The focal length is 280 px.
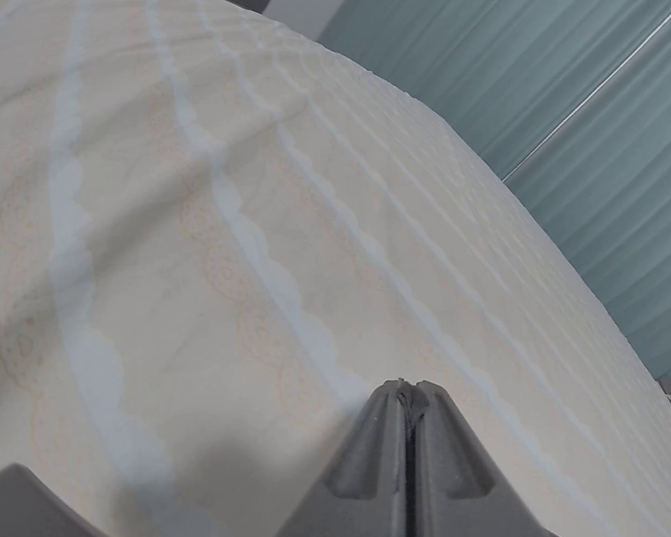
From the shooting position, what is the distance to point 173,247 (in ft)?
0.367

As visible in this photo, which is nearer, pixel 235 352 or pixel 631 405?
pixel 235 352

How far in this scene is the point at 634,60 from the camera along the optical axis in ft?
1.810

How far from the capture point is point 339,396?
0.367 feet

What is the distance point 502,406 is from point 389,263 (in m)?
0.120

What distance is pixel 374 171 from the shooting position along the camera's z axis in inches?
10.23

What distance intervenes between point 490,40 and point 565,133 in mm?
595

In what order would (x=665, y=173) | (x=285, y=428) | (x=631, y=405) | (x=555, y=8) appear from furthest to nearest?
(x=555, y=8), (x=665, y=173), (x=631, y=405), (x=285, y=428)

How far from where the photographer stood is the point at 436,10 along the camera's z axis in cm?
108.4

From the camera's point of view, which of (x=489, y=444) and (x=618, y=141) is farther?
(x=618, y=141)

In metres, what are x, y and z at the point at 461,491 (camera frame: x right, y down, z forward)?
(0.024, 0.049, 0.048)

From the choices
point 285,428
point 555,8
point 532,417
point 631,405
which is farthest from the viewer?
point 555,8

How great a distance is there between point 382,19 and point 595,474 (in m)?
2.025

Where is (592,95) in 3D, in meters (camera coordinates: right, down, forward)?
(1.040, -0.731, 0.737)

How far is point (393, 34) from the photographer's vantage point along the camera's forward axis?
51.27 inches

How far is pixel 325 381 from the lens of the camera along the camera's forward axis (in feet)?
0.372

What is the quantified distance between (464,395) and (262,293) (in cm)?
12.1

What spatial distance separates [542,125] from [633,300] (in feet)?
3.033

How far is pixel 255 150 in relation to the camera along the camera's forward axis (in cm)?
17.7

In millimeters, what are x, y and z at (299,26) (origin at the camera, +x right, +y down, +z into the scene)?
(-333, -1591, 1555)

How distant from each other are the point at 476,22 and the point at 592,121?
2.478 feet

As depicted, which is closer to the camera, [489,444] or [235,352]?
[235,352]

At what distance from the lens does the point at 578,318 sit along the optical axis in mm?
384
